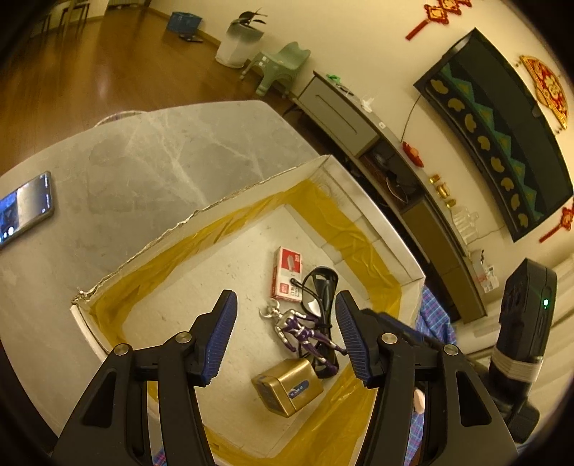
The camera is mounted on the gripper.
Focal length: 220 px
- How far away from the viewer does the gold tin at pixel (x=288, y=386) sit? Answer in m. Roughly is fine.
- 0.19m
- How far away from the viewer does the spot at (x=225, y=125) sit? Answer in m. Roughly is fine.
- 0.39m
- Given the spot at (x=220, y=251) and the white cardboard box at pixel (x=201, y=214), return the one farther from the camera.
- The spot at (x=220, y=251)
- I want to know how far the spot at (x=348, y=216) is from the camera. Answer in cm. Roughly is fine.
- 30cm
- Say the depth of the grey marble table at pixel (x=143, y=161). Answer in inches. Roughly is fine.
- 10in
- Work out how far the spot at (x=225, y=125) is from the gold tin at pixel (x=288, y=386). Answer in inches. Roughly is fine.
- 17in
